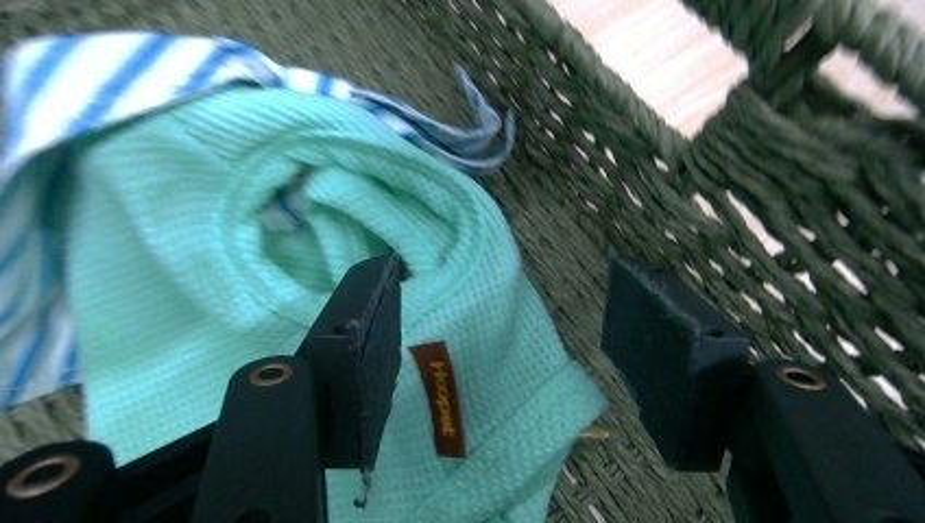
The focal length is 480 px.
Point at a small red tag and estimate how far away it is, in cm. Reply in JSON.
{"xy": [433, 354], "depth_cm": 13.3}
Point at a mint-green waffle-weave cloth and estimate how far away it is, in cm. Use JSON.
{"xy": [201, 288], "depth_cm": 13.3}
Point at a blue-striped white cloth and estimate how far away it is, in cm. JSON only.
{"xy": [86, 81], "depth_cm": 11.1}
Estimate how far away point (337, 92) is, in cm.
14.2
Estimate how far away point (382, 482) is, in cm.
13.5
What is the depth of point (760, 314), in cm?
12.2
